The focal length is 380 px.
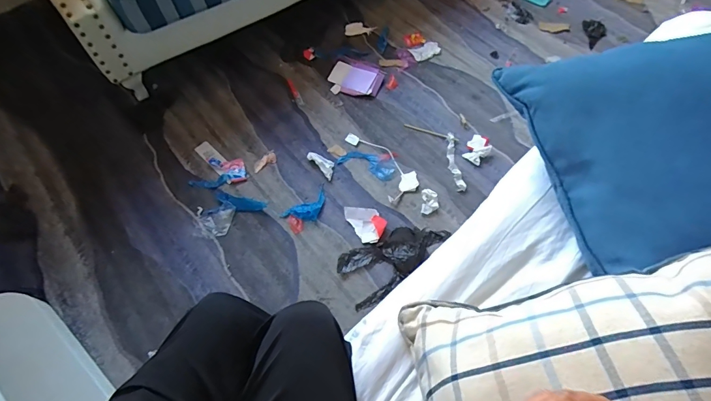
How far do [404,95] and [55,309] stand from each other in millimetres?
1140

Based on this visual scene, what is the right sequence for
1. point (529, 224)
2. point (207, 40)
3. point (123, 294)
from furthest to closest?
point (207, 40) → point (123, 294) → point (529, 224)

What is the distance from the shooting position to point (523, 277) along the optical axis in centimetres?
52.8

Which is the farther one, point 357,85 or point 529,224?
point 357,85

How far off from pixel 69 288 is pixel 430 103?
1146 mm

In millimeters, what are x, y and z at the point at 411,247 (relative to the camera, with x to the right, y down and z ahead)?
(157, 130, 1058)

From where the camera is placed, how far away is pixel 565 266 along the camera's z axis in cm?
52.7

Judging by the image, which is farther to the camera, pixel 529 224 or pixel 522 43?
pixel 522 43

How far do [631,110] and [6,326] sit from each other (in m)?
1.281

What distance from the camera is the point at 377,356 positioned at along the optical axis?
49.4 cm

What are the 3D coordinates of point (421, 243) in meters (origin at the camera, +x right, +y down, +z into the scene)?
(0.183, 0.119, 1.059)

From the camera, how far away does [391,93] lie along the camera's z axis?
1.288 meters

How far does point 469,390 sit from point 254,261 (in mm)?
787

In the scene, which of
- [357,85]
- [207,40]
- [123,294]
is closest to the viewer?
[123,294]

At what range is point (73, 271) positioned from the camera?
3.156 feet

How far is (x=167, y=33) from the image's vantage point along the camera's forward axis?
40.98 inches

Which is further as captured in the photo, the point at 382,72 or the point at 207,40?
the point at 382,72

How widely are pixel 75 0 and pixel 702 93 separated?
3.926 feet

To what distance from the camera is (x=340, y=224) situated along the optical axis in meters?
1.102

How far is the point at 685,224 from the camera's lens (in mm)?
423

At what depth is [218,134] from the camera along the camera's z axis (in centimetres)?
119.2

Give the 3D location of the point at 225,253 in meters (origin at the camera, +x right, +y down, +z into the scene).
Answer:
(-0.360, 0.147, 1.053)

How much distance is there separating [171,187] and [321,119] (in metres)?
0.506
